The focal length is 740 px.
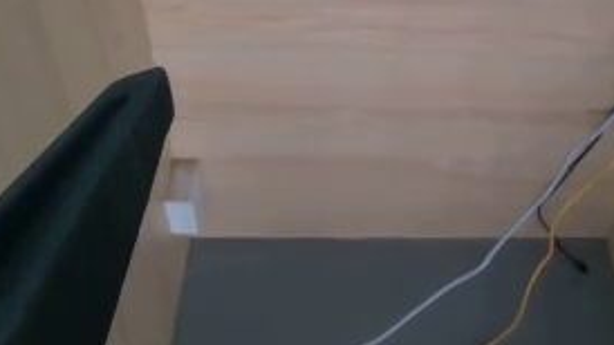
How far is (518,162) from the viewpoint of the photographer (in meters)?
1.129

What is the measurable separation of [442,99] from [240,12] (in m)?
0.308

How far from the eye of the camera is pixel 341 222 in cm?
125.6

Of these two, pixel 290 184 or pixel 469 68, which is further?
pixel 290 184

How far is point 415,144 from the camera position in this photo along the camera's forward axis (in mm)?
1104

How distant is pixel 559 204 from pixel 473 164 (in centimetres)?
18.2

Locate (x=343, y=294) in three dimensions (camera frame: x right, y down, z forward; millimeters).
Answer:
(65, 198, 1232)

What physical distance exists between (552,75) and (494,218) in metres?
0.326

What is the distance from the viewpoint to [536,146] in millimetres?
1100

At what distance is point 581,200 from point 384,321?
378 millimetres

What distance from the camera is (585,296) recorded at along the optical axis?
3.963 ft

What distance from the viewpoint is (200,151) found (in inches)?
44.25

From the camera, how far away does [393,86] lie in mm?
1015

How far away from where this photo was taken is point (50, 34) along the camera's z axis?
0.640m

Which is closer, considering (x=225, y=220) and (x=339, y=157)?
(x=339, y=157)

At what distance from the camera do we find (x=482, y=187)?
1.174 meters

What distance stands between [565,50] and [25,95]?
2.202 ft

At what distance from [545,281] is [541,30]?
0.483 m

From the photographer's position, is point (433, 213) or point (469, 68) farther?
point (433, 213)

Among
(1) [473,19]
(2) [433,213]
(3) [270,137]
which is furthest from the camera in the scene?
(2) [433,213]

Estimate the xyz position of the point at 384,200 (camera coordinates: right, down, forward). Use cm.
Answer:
(12.9, 4.5, 120.6)

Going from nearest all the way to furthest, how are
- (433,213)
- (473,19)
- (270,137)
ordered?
1. (473,19)
2. (270,137)
3. (433,213)

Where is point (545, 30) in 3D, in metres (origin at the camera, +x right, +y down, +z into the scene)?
(0.312, -0.185, 0.928)
